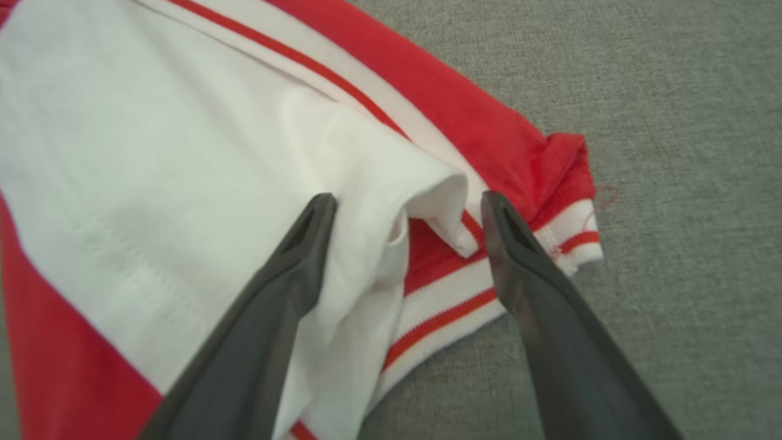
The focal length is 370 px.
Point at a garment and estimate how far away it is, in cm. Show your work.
Location: (197, 95)
Edge pixels: (1, 226), (494, 100)
Span in the image = sqrt((494 - 1)^2 + (226 - 100)^2) = 509 px
True span ≈ 18.9 cm
Depth = focal length * true span / span in the image = 370 * 18.9 / 509 = 13.7 cm
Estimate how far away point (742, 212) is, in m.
0.109
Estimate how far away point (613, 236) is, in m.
0.109
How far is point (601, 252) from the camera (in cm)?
10.5
